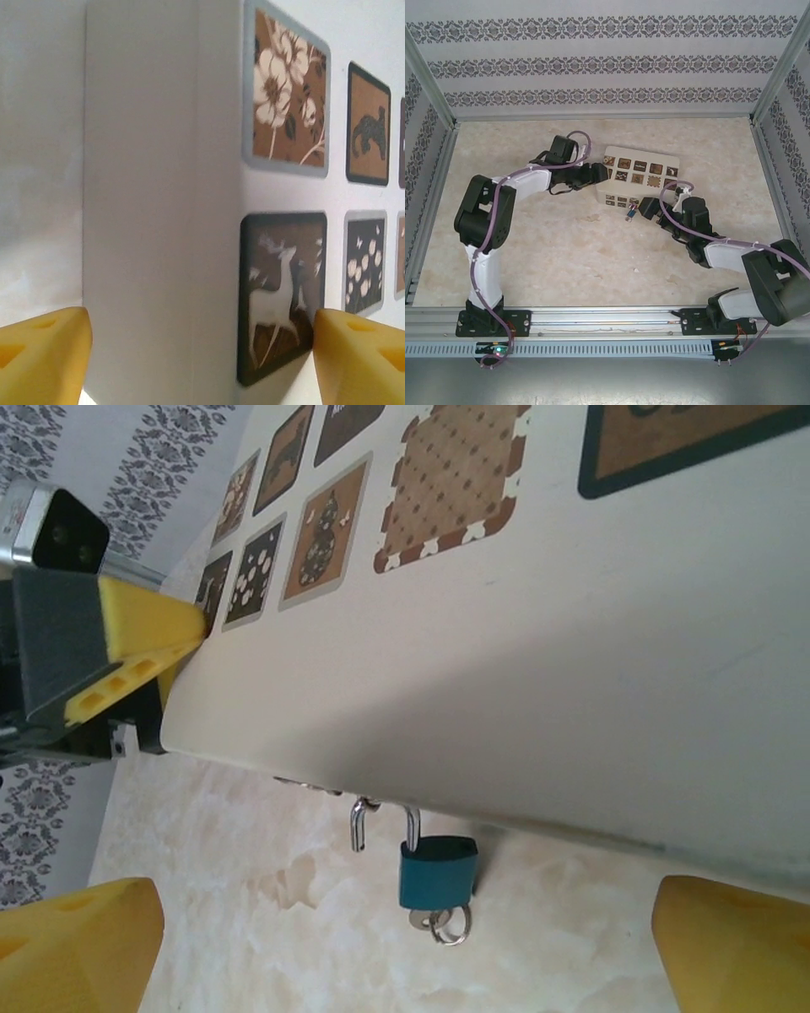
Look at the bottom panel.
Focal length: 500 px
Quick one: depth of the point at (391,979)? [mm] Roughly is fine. 191 millimetres.
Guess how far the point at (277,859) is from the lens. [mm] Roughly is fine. 280 millimetres.
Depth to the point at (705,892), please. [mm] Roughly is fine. 82 millimetres.
